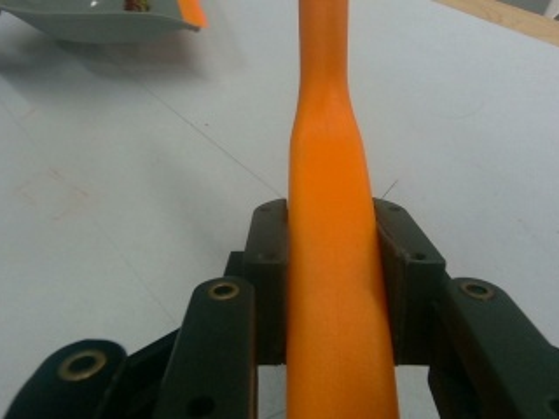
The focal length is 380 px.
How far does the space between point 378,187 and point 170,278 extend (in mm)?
133

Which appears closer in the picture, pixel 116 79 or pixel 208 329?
pixel 208 329

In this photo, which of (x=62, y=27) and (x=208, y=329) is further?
(x=62, y=27)

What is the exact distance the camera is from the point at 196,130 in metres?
0.275

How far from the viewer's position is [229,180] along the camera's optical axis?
0.243m

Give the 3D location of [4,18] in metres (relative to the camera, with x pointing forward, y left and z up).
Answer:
(0.386, 0.274, 0.191)

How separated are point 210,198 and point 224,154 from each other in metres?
0.038

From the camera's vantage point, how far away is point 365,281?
3.23 inches

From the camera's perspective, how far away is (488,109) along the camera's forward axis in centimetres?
27.8

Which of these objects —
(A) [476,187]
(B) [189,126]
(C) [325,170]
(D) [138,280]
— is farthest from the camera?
(B) [189,126]

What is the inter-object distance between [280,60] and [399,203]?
0.176 m

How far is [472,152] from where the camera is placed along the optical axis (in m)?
0.251

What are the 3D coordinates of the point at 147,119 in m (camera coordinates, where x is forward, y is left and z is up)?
(0.284, 0.098, 0.067)

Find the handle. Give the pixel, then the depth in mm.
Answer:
[334, 262], 85 mm

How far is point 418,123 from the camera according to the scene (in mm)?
271

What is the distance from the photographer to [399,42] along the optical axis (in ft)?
1.115

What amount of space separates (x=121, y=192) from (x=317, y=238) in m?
0.187

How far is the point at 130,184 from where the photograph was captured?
0.244 meters
